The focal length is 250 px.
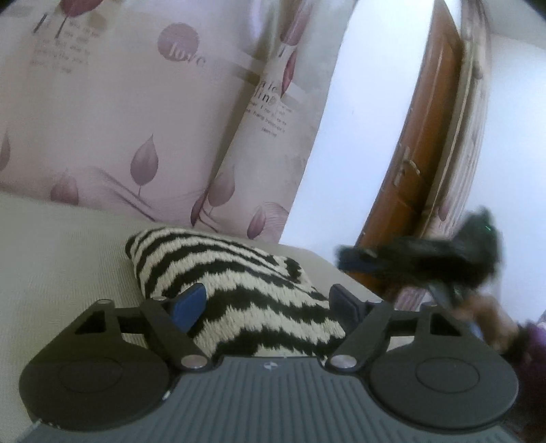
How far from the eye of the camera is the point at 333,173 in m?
0.699

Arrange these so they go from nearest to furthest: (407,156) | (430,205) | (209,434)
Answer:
(209,434), (407,156), (430,205)

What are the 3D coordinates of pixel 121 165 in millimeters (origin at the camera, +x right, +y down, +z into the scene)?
(-256, -108, 374)

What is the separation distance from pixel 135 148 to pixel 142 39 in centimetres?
19.4

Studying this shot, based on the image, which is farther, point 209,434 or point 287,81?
point 287,81

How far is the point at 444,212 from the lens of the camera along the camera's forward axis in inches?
41.54

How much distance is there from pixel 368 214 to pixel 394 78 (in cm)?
51.8

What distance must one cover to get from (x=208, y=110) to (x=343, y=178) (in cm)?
46.2

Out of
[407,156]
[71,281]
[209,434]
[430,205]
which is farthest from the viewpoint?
[430,205]

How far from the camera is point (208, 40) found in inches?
13.80

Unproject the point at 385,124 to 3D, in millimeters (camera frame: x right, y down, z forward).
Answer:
(396, -352, 752)

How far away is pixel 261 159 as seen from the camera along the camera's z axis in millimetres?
500

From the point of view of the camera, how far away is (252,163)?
48.1cm

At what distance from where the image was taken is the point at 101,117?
31.0cm

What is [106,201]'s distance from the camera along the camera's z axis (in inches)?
14.98

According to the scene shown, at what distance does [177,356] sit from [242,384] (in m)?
0.022

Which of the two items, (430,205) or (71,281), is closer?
(71,281)

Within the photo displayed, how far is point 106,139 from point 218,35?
27.0 centimetres

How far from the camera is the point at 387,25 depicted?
56.5cm

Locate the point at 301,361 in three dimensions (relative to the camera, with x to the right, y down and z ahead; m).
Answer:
(0.008, 0.035, 0.060)

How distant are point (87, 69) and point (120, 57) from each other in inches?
2.32

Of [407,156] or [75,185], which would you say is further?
[407,156]

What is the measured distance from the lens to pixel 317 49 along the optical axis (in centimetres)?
46.9
